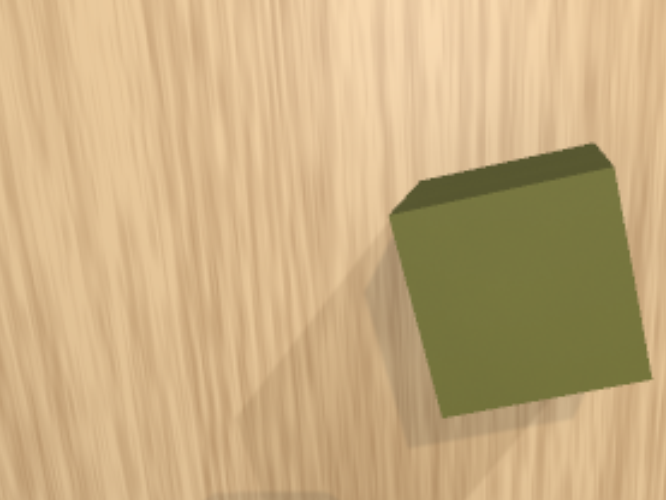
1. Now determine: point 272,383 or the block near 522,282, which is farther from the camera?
Point 272,383, I'd say.
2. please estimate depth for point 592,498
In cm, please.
18.6 centimetres from the camera.
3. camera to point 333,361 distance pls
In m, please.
It's 0.195 metres away.
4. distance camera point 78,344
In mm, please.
Around 211 millimetres.
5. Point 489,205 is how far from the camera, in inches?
That's 5.3 inches.
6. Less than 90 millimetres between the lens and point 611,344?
no
